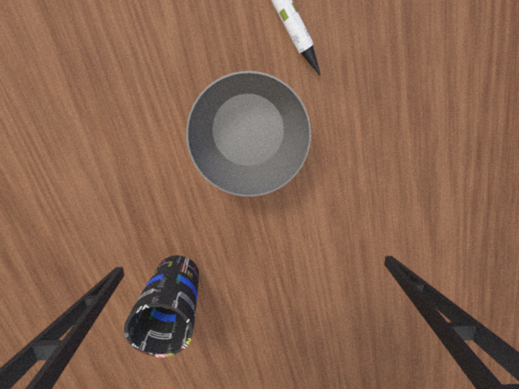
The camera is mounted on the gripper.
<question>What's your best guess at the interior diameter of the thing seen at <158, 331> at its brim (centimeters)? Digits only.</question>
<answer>4.3</answer>
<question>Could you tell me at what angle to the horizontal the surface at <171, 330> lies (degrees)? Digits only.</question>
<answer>86</answer>
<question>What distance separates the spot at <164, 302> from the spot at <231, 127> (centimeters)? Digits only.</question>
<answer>13.5</answer>
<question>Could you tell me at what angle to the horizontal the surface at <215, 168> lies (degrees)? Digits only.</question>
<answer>66</answer>
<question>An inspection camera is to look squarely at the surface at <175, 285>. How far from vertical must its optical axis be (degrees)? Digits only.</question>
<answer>86</answer>
